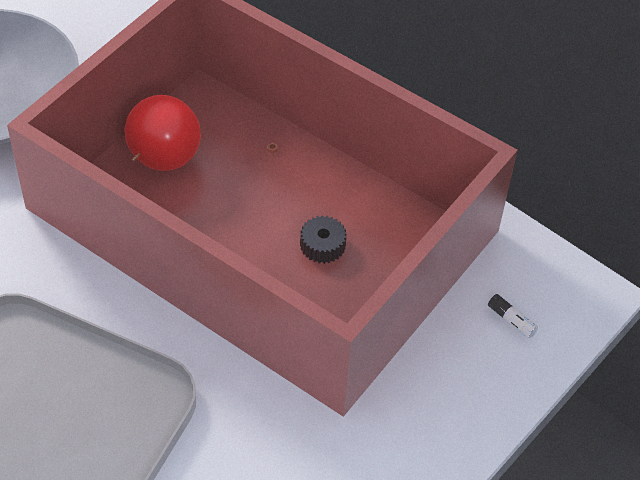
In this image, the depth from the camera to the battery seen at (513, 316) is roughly 4 ft.
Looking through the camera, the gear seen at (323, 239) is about 4 ft away.
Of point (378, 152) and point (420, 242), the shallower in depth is point (420, 242).
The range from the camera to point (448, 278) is 4 ft.
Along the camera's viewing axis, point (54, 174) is 4 ft out.
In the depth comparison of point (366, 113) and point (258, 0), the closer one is point (366, 113).
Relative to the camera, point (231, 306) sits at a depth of 4 ft.
